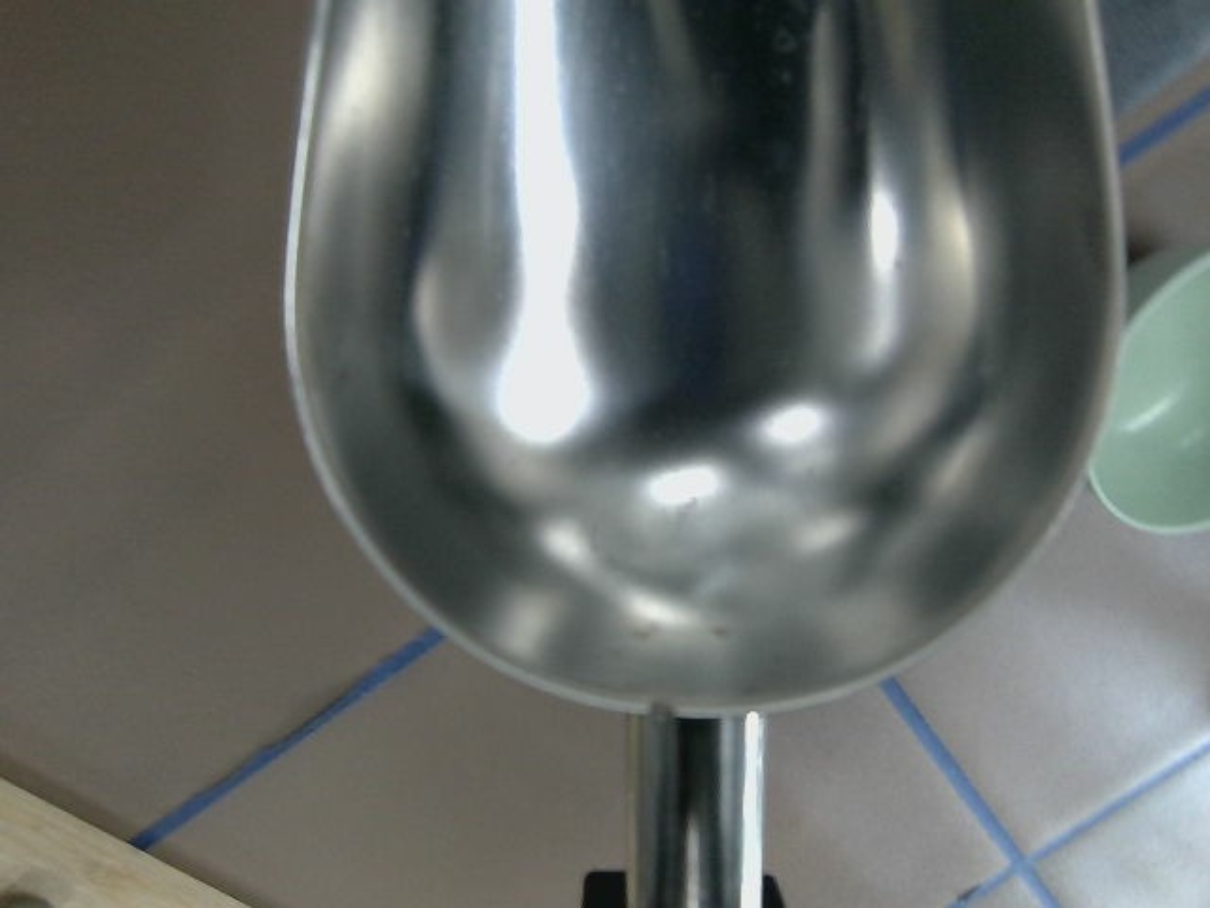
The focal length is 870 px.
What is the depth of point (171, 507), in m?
0.35
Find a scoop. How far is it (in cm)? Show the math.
Pixel: (704, 311)
Edge pixels: (312, 453), (1086, 453)
Apparent size = 1086 - 312 = 774 px
Real size ≈ 12.9 cm
Distance = focal length * real size / apparent size = 870 * 12.9 / 774 = 14.5 cm
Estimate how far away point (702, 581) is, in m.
0.13
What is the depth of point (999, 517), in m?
0.14
